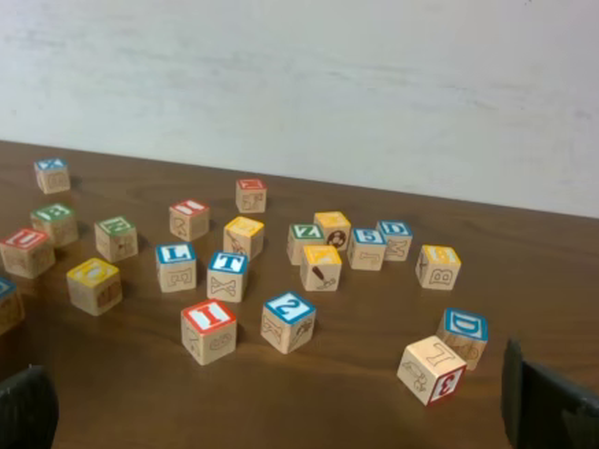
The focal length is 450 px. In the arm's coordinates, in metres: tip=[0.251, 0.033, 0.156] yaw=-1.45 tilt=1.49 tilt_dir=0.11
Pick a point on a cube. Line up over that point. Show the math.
Cube: at (433, 365)
Going straight down, the gripper lands: below the picture
Error right in the picture ≈ 0.113 m
Error up in the picture ≈ 0.154 m
Picture right, in the arm's axes = (cos(yaw), sin(yaw)) = (cos(-1.45), sin(-1.45)) = (0.121, -0.993)
Picture up, in the arm's axes = (-sin(yaw), cos(yaw)) = (0.993, 0.121)
Move = error right × picture right + error up × picture up = 0.113 × (0.121, -0.993) + 0.154 × (0.993, 0.121) = (0.167, -0.094) m
Goal = tip + move = (0.251, 0.033) + (0.167, -0.094) = (0.418, -0.061) m
Length of the move = √(0.167² + (-0.094)²) = 0.192 m
Already lined up (within 0.02 m)? 0.192 ≥ 0.02, so no
